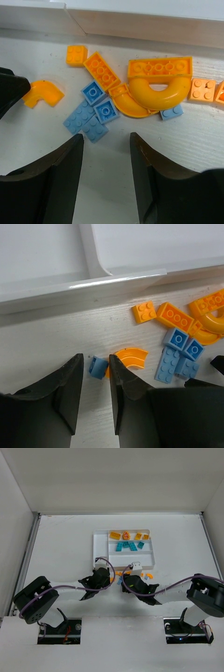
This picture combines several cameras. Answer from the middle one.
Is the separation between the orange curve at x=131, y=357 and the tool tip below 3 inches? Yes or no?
Yes.

